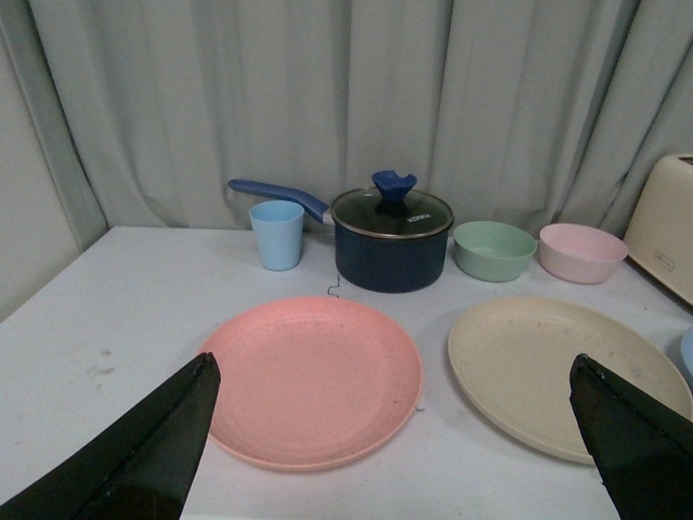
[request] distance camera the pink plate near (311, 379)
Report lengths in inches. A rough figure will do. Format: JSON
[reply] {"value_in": 17}
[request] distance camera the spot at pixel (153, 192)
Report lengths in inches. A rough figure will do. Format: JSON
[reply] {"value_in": 27}
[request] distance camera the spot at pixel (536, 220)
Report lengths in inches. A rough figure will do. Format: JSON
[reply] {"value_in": 28}
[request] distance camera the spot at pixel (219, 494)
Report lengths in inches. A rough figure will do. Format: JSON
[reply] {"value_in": 14}
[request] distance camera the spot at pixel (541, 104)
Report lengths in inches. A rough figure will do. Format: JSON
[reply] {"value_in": 24}
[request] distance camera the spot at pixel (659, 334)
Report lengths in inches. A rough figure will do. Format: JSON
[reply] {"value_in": 21}
